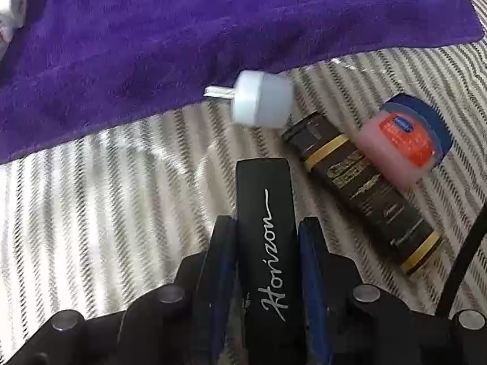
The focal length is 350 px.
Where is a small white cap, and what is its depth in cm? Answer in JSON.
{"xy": [264, 99], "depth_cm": 13.5}
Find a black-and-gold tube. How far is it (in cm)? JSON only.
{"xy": [363, 193], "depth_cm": 12.9}
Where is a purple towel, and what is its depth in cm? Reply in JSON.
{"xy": [135, 16], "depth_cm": 17.8}
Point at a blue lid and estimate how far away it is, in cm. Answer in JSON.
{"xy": [430, 117], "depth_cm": 14.0}
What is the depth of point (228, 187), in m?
0.136
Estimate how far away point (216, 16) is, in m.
0.181
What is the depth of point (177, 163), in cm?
14.0
